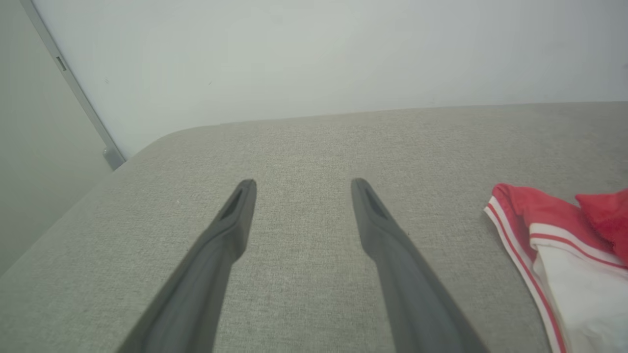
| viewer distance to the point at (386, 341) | 6.1 in |
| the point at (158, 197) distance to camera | 11.8 in |
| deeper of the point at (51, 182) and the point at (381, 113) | The point at (51, 182) |
